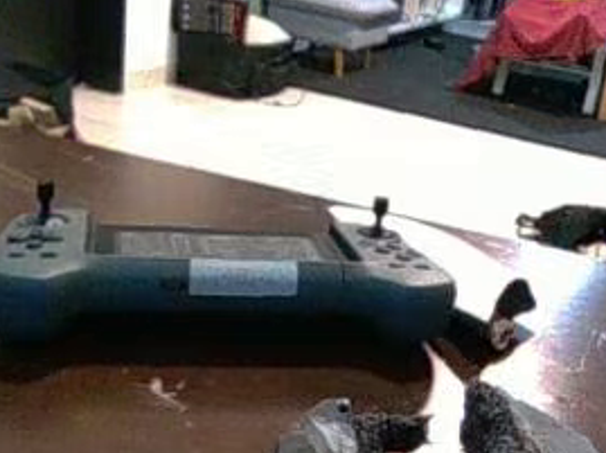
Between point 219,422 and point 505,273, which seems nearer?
point 219,422

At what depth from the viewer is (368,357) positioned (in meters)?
0.416

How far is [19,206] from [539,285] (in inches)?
12.07

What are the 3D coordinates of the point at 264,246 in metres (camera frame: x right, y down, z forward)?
(-0.018, 0.010, 0.426)

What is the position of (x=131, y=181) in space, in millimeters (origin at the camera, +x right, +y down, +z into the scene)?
(-112, -29, 610)

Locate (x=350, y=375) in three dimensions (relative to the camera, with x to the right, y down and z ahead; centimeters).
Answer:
(2.1, 6.6, 39.9)

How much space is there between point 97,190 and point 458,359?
0.272m

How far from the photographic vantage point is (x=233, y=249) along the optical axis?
41.6 cm

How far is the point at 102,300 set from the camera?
1.266ft

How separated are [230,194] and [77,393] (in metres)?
0.251

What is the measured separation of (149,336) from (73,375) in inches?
1.77

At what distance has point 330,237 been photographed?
460mm

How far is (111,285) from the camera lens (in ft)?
1.262

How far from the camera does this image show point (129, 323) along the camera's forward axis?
42.3cm

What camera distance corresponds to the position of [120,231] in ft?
1.404

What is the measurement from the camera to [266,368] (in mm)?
399

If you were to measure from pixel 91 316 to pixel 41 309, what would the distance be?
28 millimetres

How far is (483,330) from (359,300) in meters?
0.066

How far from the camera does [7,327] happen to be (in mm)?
377
